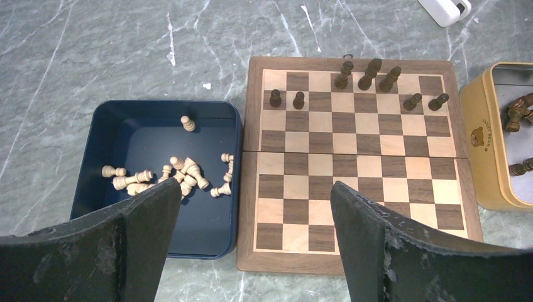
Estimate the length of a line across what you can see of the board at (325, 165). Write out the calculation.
Actual size ≈ 28.4 cm
Opposite edges: (243, 164), (469, 169)
Size in pixels = √((469 - 243)² + (169 - 164)²) = 226 px
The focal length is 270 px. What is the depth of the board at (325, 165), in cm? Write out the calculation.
Distance from the camera = focal length · actual size / size in pixels = 270 · 28.4 / 226 = 33.9 cm
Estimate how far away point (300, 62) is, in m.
0.386
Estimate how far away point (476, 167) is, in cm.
34.8
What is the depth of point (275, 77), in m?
0.381
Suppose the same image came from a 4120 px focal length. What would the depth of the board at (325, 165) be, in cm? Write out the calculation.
Distance from the camera = focal length · actual size / size in pixels = 4120 · 28.4 / 226 = 517.7 cm
